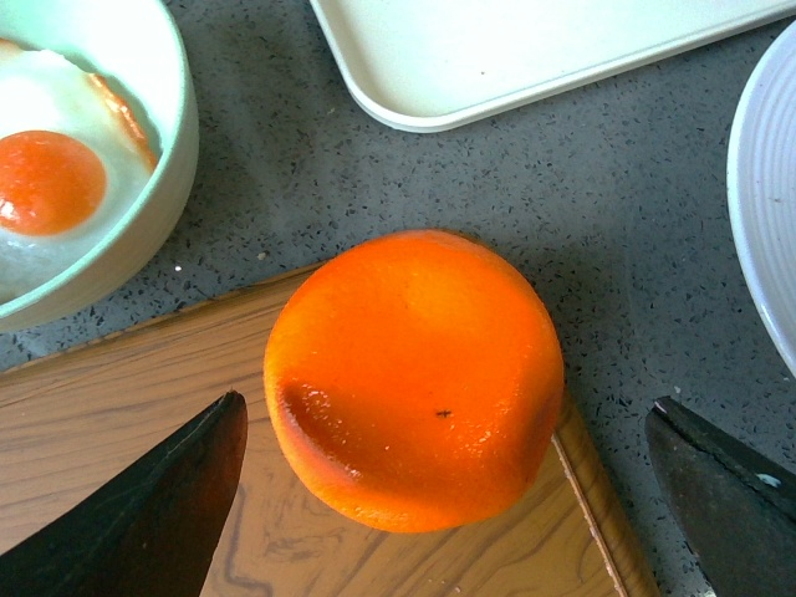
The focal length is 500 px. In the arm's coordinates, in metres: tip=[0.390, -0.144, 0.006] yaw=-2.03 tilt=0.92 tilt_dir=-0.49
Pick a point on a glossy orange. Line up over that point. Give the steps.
Glossy orange: pixel (416, 363)
Spot straight below the gripper: (440, 410)
Gap right in the picture ≈ -0.005 m
Gap up in the picture ≈ 0.009 m
Picture right, in the arm's axes = (cos(yaw), sin(yaw)) = (cos(-2.03), sin(-2.03)) = (-0.443, -0.896)
Picture up, in the arm's axes = (-sin(yaw), cos(yaw)) = (0.896, -0.443)
Move = gap right · picture right + gap up · picture up = -0.005 · (-0.443, -0.896) + 0.009 · (0.896, -0.443) = (0.010, 0.000) m
New position = tip + move = (0.390, -0.144) + (0.010, 0.000) = (0.400, -0.144) m
Length of the move = √(0.010² + 0.000²) = 0.010 m
Already lined up (within 0.02 m)? 0.010 < 0.02, so yes
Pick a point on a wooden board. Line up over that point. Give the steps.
Wooden board: pixel (83, 409)
Spot straight below the gripper: (440, 410)
Gap right in the picture ≈ -0.104 m
Gap up in the picture ≈ 0.008 m
Picture right, in the arm's axes = (cos(yaw), sin(yaw)) = (cos(-2.03), sin(-2.03)) = (-0.443, -0.896)
Picture up, in the arm's axes = (-sin(yaw), cos(yaw)) = (0.896, -0.443)
Move = gap right · picture right + gap up · picture up = -0.104 · (-0.443, -0.896) + 0.008 · (0.896, -0.443) = (0.053, 0.090) m
New position = tip + move = (0.390, -0.144) + (0.053, 0.090) = (0.443, -0.054) m
Length of the move = √(0.053² + 0.090²) = 0.104 m
Already lined up (within 0.02 m)? 0.104 ≥ 0.02, so no
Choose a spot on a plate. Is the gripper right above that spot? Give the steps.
Plate: pixel (761, 156)
Spot straight below the gripper: (440, 410)
Gap right in the picture ≈ 0.114 m
Gap up in the picture ≈ 0.093 m
Picture right, in the arm's axes = (cos(yaw), sin(yaw)) = (cos(-2.03), sin(-2.03)) = (-0.443, -0.896)
Picture up, in the arm's axes = (-sin(yaw), cos(yaw)) = (0.896, -0.443)
Move = gap right · picture right + gap up · picture up = 0.114 · (-0.443, -0.896) + 0.093 · (0.896, -0.443) = (0.033, -0.143) m
New position = tip + move = (0.390, -0.144) + (0.033, -0.143) = (0.423, -0.287) m
Length of the move = √(0.033² + (-0.143)²) = 0.147 m
Lined up (within 0.02 m)? 0.147 ≥ 0.02, so no
